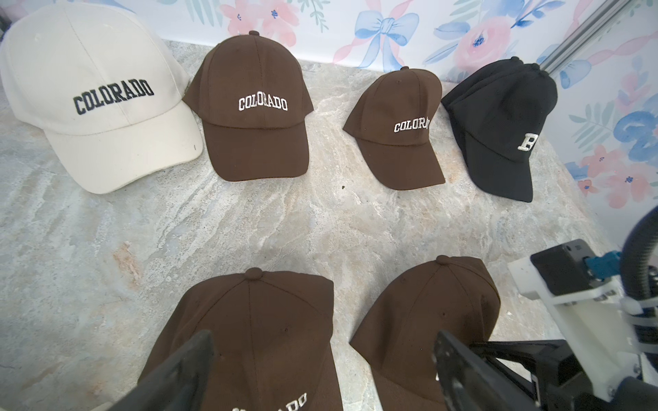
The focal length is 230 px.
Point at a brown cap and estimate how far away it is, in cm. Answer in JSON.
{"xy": [444, 294], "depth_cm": 25.6}
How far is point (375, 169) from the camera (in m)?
0.41
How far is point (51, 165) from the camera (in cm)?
29.4
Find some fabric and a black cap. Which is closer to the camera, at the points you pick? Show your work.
Fabric: at (247, 96), depth ~ 33.3 cm
Black cap: at (499, 116), depth ~ 47.5 cm
Compare the depths: 33.3 < 47.5
Closer to the camera: fabric
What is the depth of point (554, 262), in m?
0.17
